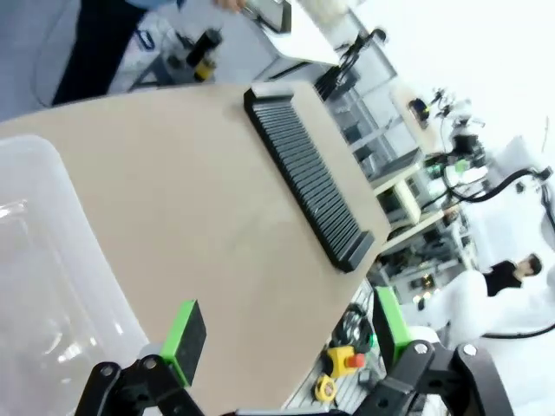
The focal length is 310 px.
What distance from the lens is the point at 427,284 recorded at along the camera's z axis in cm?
269.0

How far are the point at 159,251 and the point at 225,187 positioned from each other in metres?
0.192

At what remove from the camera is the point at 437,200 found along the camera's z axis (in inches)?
99.34

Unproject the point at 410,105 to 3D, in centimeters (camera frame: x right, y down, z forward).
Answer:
(112.4, -90.6, 238.5)

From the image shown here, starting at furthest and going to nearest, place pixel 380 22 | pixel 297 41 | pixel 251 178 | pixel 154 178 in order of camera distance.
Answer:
pixel 380 22
pixel 297 41
pixel 251 178
pixel 154 178

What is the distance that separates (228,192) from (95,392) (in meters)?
0.506

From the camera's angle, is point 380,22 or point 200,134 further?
point 380,22

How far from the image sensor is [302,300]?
0.605 metres

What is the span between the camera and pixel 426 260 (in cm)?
273.9

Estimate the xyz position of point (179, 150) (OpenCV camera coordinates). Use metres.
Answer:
(-0.172, -0.109, 0.525)

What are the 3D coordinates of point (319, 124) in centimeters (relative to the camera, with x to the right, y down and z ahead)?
(13.4, -28.0, 96.5)

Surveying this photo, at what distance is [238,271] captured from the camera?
519 mm

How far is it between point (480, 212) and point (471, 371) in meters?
3.453

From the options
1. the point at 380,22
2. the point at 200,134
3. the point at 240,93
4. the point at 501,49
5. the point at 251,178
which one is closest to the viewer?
the point at 200,134

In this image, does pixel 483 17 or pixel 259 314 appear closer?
pixel 259 314

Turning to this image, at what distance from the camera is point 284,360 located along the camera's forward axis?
0.509 meters

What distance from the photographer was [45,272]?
29.9 centimetres

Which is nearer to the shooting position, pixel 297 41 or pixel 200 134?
pixel 200 134

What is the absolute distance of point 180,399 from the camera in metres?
0.080

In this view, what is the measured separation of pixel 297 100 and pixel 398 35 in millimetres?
2779

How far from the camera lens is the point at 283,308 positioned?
55.9 cm

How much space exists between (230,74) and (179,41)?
0.468 metres

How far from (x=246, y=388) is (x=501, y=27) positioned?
3708 millimetres
